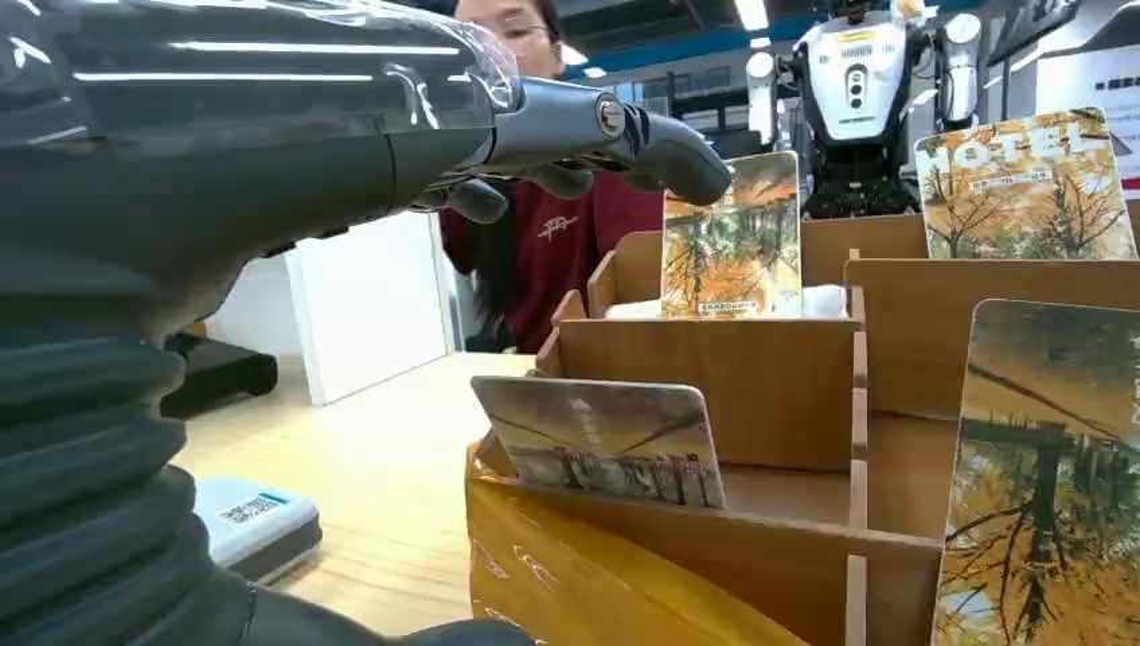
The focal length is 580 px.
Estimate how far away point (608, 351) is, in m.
0.190
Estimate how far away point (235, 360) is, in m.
0.542
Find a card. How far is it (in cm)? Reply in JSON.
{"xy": [730, 263], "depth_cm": 21.3}
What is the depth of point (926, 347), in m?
0.175
